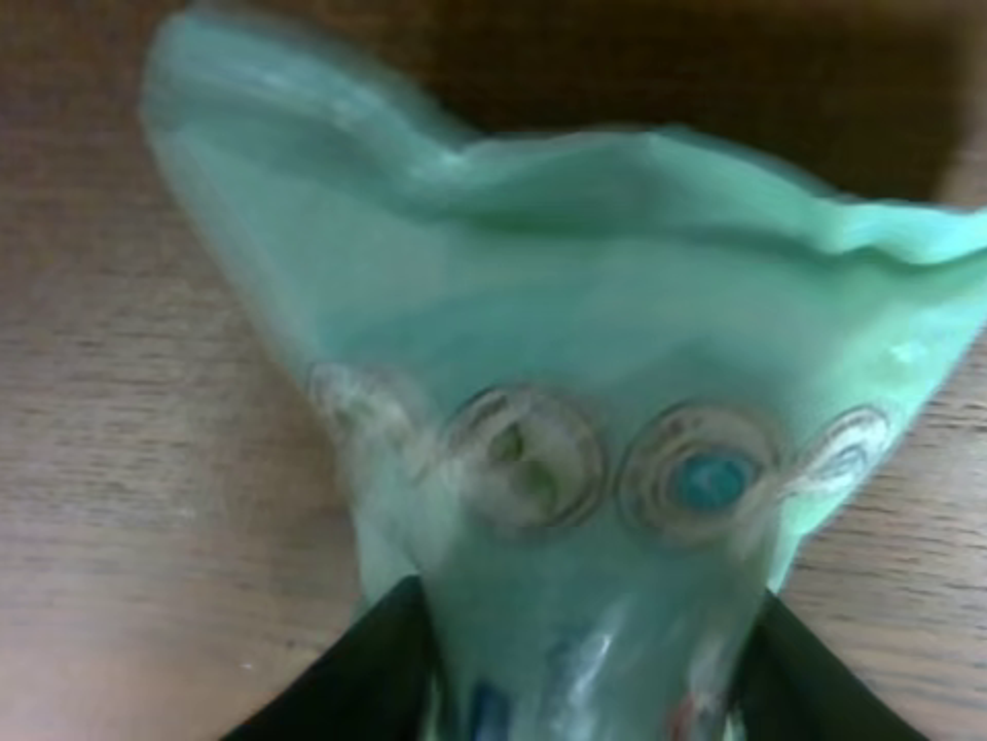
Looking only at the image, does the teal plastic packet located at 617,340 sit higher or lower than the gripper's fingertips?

Higher

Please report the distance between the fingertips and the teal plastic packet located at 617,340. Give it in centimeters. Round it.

Approx. 5 centimeters

